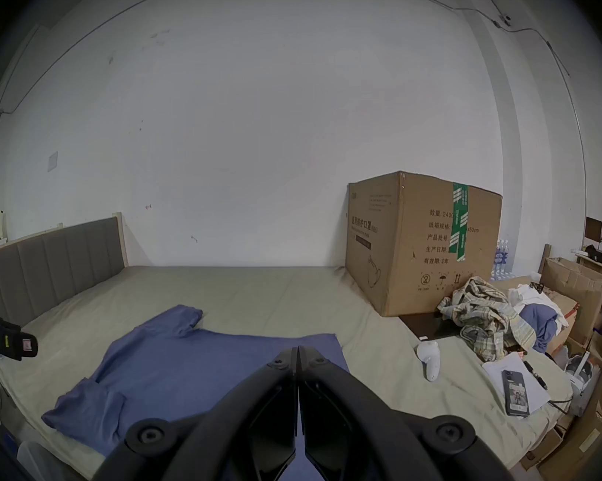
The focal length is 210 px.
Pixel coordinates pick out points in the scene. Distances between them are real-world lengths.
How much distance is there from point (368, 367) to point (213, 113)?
4.627 feet

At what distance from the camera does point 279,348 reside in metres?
0.508

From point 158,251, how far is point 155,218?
0.222 m

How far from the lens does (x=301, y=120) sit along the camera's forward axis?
1.081 metres

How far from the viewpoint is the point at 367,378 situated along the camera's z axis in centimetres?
39.6

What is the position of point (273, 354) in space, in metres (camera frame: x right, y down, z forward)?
(-0.070, 0.289, 0.482)

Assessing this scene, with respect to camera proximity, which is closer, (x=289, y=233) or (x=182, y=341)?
(x=182, y=341)

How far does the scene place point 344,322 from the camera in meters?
0.641

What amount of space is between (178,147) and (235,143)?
0.370 m

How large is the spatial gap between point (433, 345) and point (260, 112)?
4.352ft

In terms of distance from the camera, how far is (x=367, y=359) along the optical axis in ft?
1.509

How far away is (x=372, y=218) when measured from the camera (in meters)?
0.829

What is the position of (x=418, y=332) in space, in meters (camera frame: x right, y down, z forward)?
(0.377, 0.286, 0.562)

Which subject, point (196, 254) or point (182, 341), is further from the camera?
point (196, 254)

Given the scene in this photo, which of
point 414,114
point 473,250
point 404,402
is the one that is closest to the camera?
point 404,402

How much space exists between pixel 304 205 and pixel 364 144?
0.509 meters

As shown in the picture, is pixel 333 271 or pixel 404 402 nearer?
pixel 404 402

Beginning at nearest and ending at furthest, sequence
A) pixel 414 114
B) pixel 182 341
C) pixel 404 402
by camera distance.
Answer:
1. pixel 404 402
2. pixel 182 341
3. pixel 414 114

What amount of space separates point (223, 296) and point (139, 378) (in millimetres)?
493

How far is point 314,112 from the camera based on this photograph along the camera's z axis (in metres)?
1.074

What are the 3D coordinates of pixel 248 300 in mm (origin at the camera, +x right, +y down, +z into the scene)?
(-207, 231, 780)

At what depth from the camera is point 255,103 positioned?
1.048 metres

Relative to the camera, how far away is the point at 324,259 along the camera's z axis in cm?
125.6
